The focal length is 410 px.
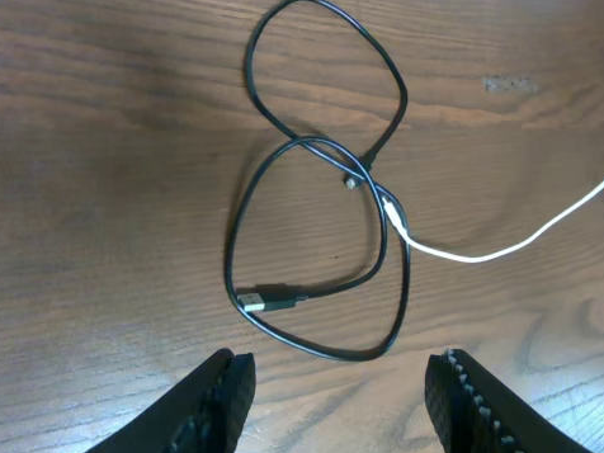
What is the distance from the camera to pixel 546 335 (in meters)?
0.36

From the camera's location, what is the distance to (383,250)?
0.965ft

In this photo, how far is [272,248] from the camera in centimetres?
26.7

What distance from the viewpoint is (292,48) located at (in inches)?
11.70

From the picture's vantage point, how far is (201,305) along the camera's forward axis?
245 millimetres

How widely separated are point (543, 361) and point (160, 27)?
399 millimetres

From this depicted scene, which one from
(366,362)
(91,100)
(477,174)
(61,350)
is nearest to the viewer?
(61,350)

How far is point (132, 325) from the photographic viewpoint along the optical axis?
0.753ft

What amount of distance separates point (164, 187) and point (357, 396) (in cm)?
18.2

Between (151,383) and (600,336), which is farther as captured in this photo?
(600,336)

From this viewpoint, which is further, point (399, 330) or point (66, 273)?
point (399, 330)

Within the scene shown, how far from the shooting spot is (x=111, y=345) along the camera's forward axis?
0.22m

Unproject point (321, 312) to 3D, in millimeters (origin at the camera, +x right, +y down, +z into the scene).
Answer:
(14, 57, 274)

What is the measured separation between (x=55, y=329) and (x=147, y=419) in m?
0.18

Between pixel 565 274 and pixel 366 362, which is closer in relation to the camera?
pixel 366 362

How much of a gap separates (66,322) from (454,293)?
0.860 feet

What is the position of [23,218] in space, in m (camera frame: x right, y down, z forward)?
(-0.138, -0.004, 0.219)

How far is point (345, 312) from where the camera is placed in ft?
0.92

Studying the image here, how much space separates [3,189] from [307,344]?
0.605 feet

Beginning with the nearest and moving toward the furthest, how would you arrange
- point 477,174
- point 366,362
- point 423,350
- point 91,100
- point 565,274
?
point 91,100 < point 366,362 < point 423,350 < point 477,174 < point 565,274

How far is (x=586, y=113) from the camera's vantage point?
44.0 centimetres

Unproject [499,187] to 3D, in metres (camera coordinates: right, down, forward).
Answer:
(0.181, -0.036, 0.361)

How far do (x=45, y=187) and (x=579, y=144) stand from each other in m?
0.49
